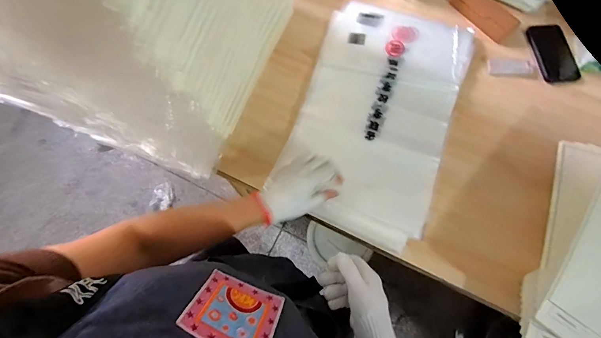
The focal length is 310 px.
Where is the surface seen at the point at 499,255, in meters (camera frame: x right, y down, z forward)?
(0.358, 0.155, 0.556)

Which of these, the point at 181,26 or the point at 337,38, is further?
the point at 337,38

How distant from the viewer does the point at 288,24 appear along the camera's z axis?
0.724 m

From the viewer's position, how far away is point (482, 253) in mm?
567

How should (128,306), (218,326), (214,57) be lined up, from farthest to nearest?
(214,57) → (218,326) → (128,306)

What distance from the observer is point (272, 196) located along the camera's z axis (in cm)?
49.6

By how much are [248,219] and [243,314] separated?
193 mm

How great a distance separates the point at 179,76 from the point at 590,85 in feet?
2.636

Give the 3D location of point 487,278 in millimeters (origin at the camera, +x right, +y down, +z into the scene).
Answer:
(333, 196, 553)

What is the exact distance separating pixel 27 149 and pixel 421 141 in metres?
1.902

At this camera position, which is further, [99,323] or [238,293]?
[238,293]

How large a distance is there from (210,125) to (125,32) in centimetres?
27.6

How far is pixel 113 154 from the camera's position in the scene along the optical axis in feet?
4.992

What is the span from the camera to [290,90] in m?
0.674

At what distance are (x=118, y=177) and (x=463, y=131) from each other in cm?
149.0

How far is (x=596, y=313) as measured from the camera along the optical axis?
42.8cm

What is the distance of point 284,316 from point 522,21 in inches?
32.47

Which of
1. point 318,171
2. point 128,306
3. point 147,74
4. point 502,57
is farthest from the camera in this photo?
point 502,57

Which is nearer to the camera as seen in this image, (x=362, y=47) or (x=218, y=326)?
(x=218, y=326)

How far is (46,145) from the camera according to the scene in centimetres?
158.9

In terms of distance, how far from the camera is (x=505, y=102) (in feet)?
2.130

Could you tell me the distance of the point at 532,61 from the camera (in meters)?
0.680

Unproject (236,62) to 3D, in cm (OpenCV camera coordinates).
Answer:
(-11.3, -18.7, 54.3)
